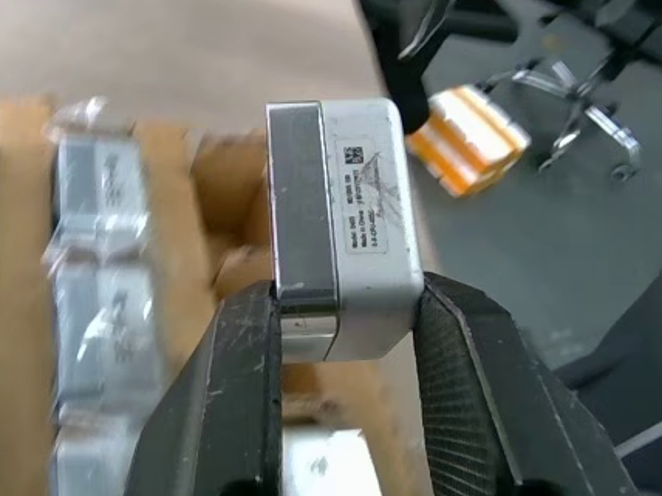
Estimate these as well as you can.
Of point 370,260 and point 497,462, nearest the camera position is point 497,462.
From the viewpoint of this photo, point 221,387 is 6.8cm away.
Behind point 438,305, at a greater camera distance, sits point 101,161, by 7.2cm.
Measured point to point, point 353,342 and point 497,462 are 4.5cm apart.
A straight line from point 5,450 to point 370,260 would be 8.8cm long.
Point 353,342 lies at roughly 10.3cm from the camera.
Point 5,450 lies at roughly 12.1cm from the camera.
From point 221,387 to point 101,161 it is 11.1cm.
